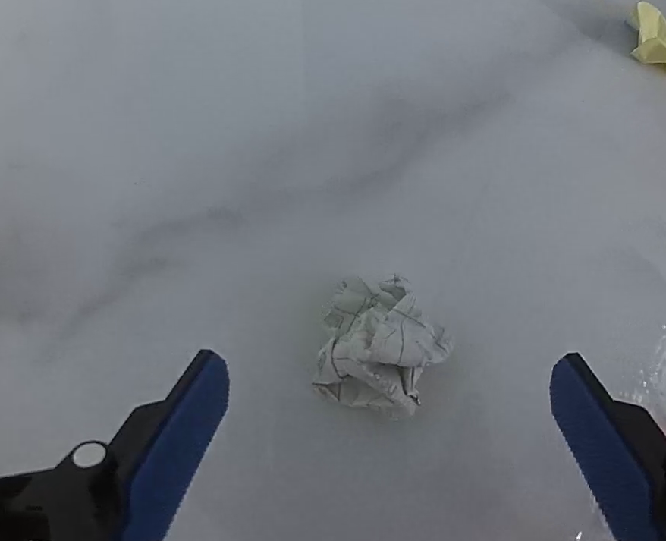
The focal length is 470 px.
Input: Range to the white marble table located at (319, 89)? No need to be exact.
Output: around 19 centimeters
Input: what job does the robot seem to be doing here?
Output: It seems to be lining up to pick a crumpled piece up off the surface.
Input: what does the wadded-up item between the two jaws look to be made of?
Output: It looks like it's made of paper.
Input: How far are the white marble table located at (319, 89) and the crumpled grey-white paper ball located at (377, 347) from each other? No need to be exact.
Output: around 12 centimeters
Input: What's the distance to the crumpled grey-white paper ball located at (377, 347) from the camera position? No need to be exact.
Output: around 13 centimeters
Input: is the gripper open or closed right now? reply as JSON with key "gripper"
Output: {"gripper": "open"}
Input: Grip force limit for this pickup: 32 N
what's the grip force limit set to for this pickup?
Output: The grip force limit is 32 N.
